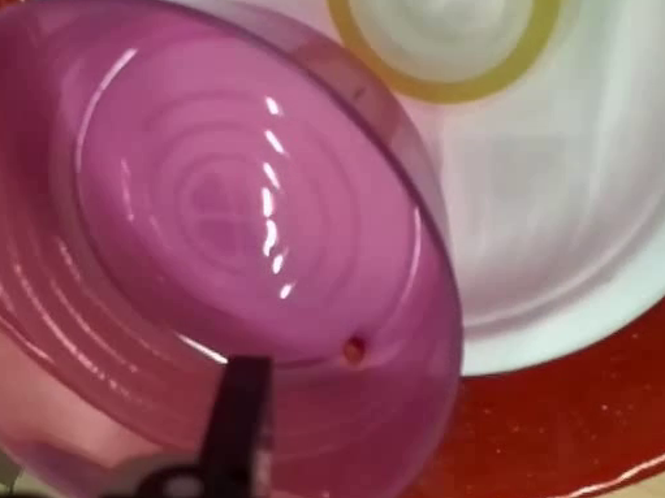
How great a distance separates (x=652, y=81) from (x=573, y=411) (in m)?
0.081

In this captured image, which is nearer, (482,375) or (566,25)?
(566,25)

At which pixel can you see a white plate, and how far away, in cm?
(621, 249), 19.6 cm

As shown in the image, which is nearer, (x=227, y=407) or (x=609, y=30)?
(x=227, y=407)

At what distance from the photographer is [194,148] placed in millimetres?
216

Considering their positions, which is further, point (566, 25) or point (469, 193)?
point (469, 193)

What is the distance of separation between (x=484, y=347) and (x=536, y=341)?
1.3 cm

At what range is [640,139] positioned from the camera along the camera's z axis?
0.187 meters

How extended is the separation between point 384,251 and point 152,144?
5.7 cm

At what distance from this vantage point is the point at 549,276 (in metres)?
0.209

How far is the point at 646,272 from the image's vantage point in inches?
7.72

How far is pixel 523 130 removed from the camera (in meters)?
0.197

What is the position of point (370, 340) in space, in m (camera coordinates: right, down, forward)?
(0.009, 0.021, 0.223)

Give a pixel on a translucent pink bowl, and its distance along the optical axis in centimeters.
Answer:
(230, 198), 22.0 centimeters

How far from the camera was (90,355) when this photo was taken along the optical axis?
23.1 centimetres

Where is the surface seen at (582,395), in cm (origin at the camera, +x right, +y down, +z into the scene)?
(5.9, 3.5, 22.1)

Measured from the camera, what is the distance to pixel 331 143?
20.4 cm

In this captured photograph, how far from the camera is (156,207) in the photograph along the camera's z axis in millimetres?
226

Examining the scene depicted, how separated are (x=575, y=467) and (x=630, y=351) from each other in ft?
0.110
